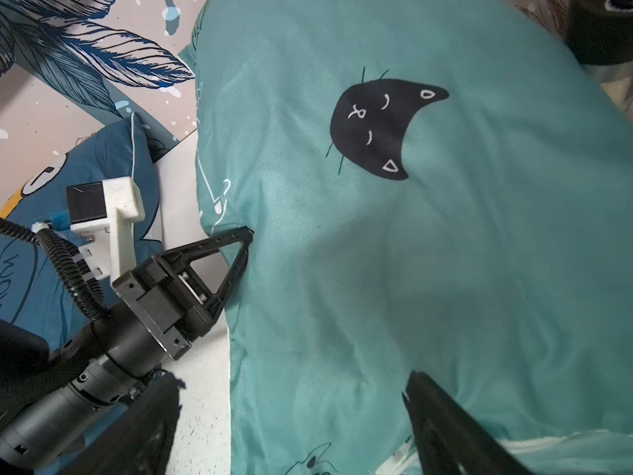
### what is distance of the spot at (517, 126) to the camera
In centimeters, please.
Looks like 16.8 centimeters.

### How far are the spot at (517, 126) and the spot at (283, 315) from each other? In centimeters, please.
About 18.9 centimeters.

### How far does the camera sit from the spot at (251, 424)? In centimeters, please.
22.6 centimeters.

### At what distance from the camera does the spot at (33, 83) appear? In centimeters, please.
42.1 centimeters, roughly.

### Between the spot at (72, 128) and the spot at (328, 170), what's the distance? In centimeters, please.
About 60.4 centimeters.

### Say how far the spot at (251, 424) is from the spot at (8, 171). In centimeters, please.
I get 72.9 centimeters.

